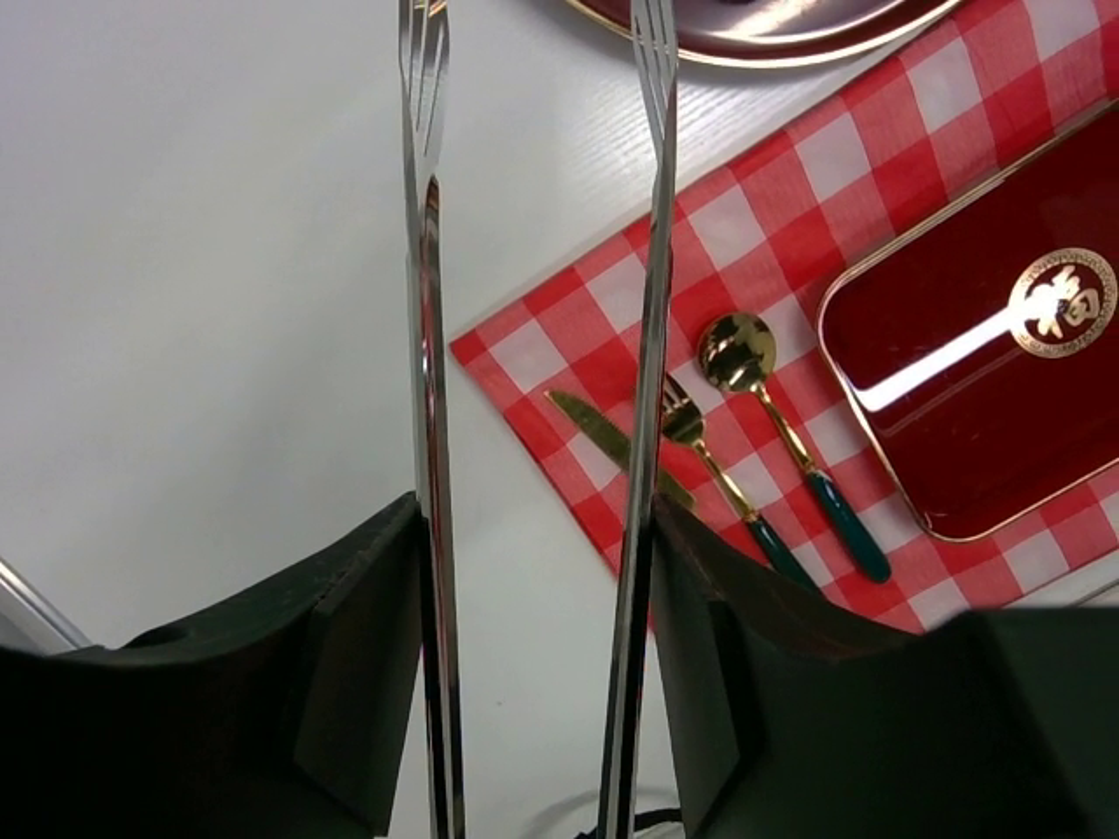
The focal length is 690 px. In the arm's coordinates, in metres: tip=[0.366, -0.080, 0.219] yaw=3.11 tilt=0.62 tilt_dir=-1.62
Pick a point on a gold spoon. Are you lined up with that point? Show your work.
Gold spoon: pixel (736, 357)
Spot straight below the gripper: (546, 355)
Error right in the picture ≈ 0.093 m
Error up in the picture ≈ -0.001 m
Picture right, in the arm's axes = (cos(yaw), sin(yaw)) = (cos(3.11), sin(3.11)) = (-1.000, 0.032)
Picture up, in the arm's axes = (-sin(yaw), cos(yaw)) = (-0.032, -1.000)
Move = error right * picture right + error up * picture up = 0.093 * (-1.000, 0.032) + (-0.001) * (-0.032, -1.000) = (-0.093, 0.004) m
Goal = tip + move = (0.366, -0.080) + (-0.093, 0.004) = (0.273, -0.076) m
Distance to move = sqrt((-0.093)^2 + 0.004^2) = 0.093 m
Lined up (within 0.02 m)? 0.093 >= 0.02, so no
